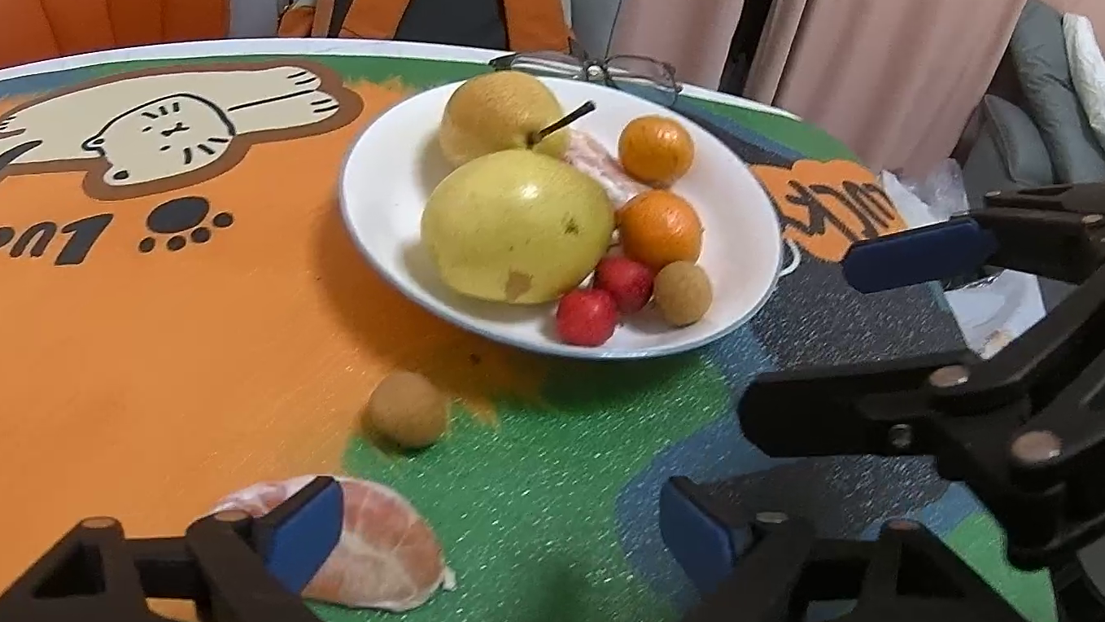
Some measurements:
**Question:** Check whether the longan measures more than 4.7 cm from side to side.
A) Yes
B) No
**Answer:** B) No

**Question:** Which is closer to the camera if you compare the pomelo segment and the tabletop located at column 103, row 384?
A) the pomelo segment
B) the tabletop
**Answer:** A) the pomelo segment

